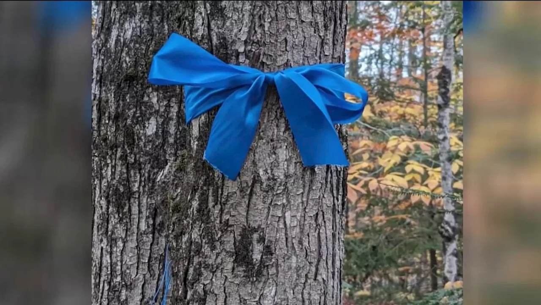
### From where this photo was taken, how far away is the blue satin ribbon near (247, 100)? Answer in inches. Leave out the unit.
35

